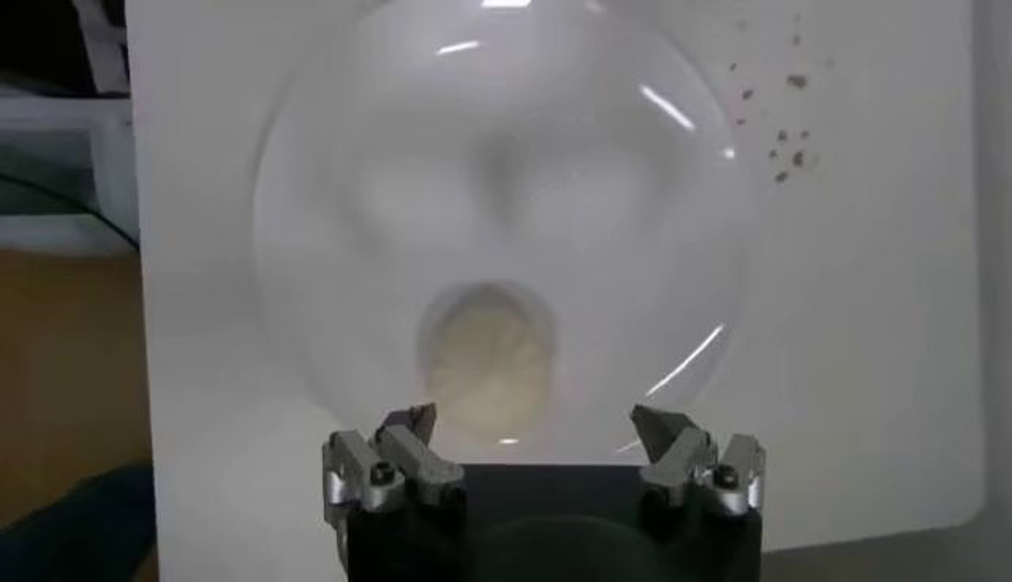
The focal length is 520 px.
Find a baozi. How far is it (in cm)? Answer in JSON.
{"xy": [487, 355], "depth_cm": 33.7}
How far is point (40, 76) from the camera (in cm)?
68.9
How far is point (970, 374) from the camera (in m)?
0.400
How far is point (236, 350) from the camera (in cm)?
32.2
